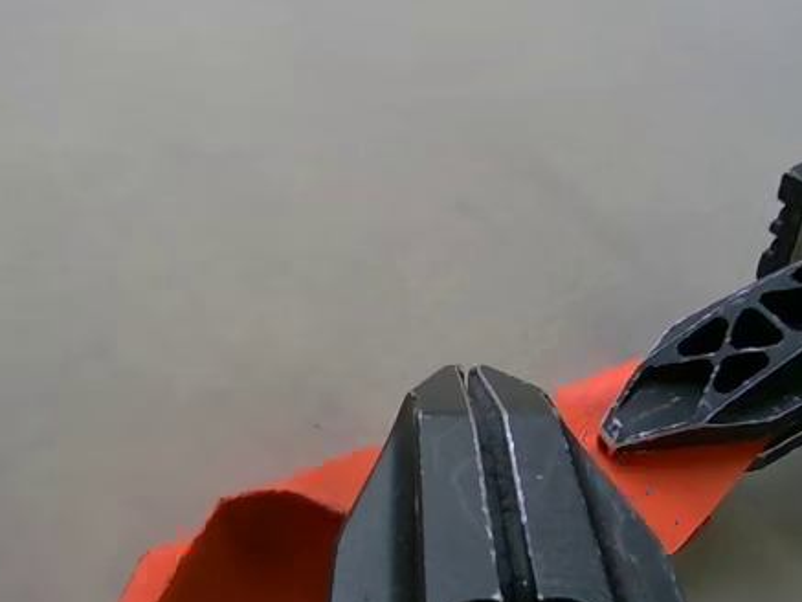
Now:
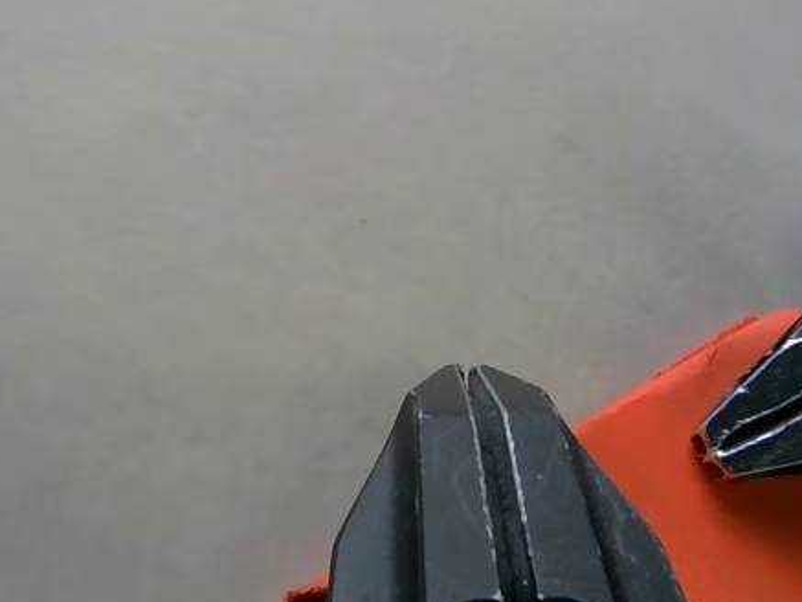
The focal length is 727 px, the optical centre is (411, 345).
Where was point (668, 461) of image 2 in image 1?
hidden
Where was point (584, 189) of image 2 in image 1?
[469, 264]
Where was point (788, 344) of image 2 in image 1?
moved
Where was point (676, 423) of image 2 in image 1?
hidden
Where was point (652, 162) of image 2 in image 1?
[534, 242]
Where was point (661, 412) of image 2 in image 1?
hidden
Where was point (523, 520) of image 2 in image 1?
on the gripper
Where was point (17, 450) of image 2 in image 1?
out of view
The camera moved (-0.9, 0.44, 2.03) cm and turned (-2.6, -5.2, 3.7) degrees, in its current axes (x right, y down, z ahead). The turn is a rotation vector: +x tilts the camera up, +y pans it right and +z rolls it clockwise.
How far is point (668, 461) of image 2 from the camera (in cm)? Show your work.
In image 1: hidden, so can't triangulate
Estimated depth ~ 10.5 cm
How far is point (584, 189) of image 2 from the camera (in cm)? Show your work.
In image 1: (469, 264)
Lens distortion: small
Without the rotation = (469, 264) rotated by (2.6, 5.2, -3.7) degrees = (530, 224)
Shift in x = 530 - 584 = -54 px
Pixels from centre = 530 - 411 = 119 px
Depth = (focal length * move right - pixels from centre * move ahead) / shift = (727 * (-0.9) - 119 * 2.03) / (-54) = (-654.3 - 241.57) / (-54) = -895.87 / (-54) = 16.6 cm
